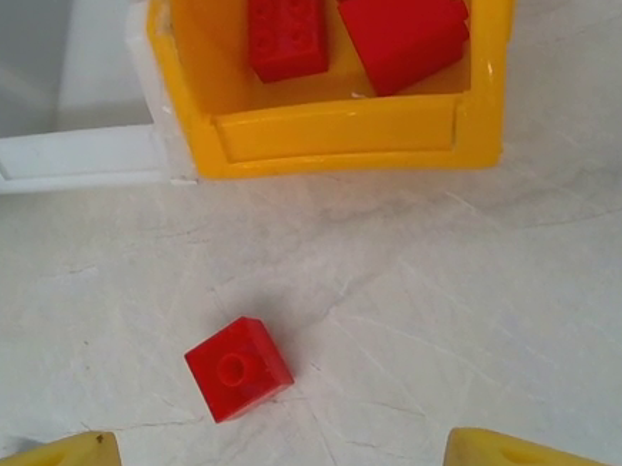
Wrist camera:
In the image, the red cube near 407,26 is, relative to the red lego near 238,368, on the right.
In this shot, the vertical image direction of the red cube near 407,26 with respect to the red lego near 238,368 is up.
